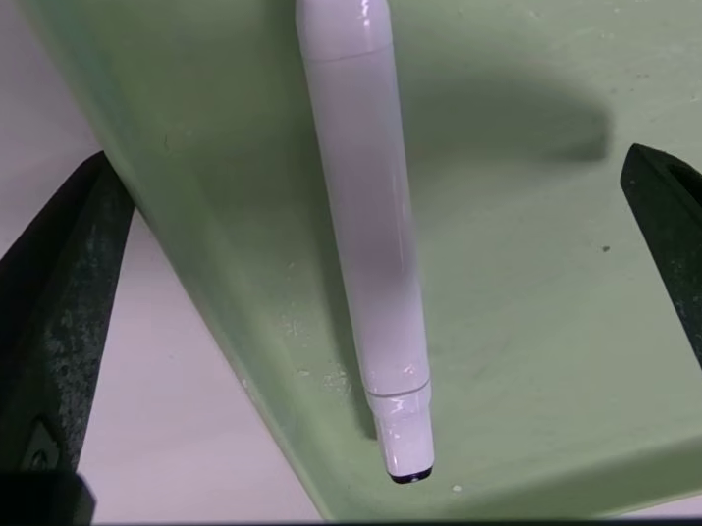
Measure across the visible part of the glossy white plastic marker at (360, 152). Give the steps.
Real size: about 1.5 cm
Edge pixels: (322, 158), (403, 147)
Apparent size = sqrt((403 - 322)^2 + (158 - 147)^2) = 82 px
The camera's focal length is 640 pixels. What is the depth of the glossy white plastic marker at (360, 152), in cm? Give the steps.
Distance from the camera = focal length * real size / apparent size = 640 * 1.5 / 82 = 11.7 cm
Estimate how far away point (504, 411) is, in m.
0.17
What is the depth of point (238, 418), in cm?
16.9
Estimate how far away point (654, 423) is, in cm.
17.2
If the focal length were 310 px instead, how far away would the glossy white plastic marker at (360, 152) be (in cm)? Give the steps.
Distance from the camera = focal length * real size / apparent size = 310 * 1.5 / 82 = 5.7 cm
